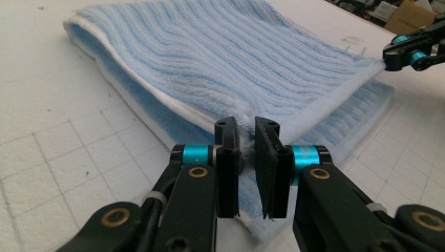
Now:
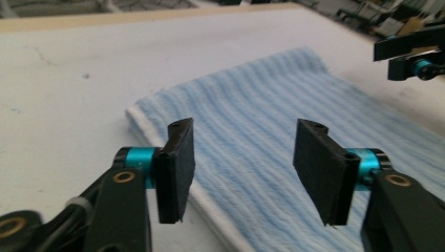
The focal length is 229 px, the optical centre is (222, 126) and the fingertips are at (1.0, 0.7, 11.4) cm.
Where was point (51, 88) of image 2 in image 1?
[8, 13]
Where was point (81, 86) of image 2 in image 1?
[36, 14]
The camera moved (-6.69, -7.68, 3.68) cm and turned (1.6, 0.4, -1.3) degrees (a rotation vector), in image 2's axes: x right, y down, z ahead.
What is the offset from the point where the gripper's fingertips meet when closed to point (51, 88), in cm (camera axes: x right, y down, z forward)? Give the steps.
Same point in image 1: (8, 13)
Lens distortion: small
Without the rotation = (8, 13) rotated by (-1.6, -0.4, 1.3) degrees = (10, 15)
Disparity in y = 15 − 88 = -73 px
Pixels from centre = 15 − 126 = -111 px
Depth = (focal length × move down − pixels from centre × move ahead) ÷ disparity = (229 × (-7.68) − (-111) × 3.68) ÷ (-73) = (-1758.72 − (-408.48)) ÷ (-73) = -1350.24 ÷ (-73) = 18.5 cm
Right of the camera ≈ -14.0 cm
Down from the camera ≈ -3.1 cm
Offset = (right, down, depth) − fingertips = (-14.0, -3.1, 18.5) − (1.0, 0.7, 11.4) = (-15.0, -3.8, 7.1) cm
Is that point where the fingertips would close? no
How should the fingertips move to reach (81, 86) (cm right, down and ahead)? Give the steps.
Same point in image 1: (36, 14)
Lens distortion: small
Without the rotation = (36, 14) rotated by (-1.6, -0.4, 1.3) degrees = (38, 17)
Disparity in y = 17 − 86 = -69 px
Pixels from centre = 17 − 126 = -109 px
Depth = (focal length × move down − pixels from centre × move ahead) ÷ disparity = (229 × (-7.68) − (-109) × 3.68) ÷ (-69) = (-1758.72 − (-401.12)) ÷ (-69) = -1357.6 ÷ (-69) = 19.7 cm
Right of the camera ≈ -12.3 cm
Down from the camera ≈ -3.4 cm
Offset = (right, down, depth) − fingertips = (-12.3, -3.4, 19.7) − (1.0, 0.7, 11.4) = (-13.3, -4.1, 8.3) cm
Is that point where the fingertips would close? no
